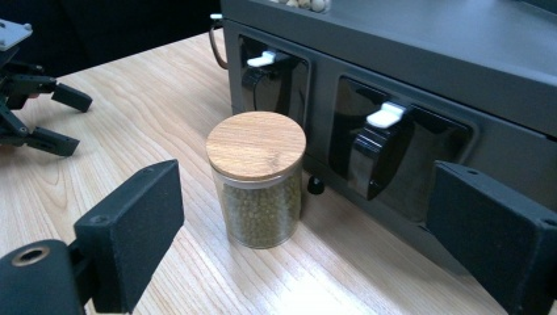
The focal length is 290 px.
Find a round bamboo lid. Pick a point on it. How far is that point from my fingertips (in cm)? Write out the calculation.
Where the fingertips would meet: pixel (300, 173), depth ≈ 11.2 cm
Round bamboo lid: pixel (256, 142), depth ≈ 19.1 cm
Ahead = object depth − fingertip depth = 19.1 − 11.2 = 7.9 cm
Right of the fingertips ≈ -2.3 cm
Down from the fingertips ≈ -1.6 cm
Straight-line distance = √(ahead² + right² + down²) = √(7.9² + (-2.3)² + (-1.6)²) = 8.4 cm
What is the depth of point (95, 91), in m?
0.422
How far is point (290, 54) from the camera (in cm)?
20.8
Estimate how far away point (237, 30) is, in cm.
24.7
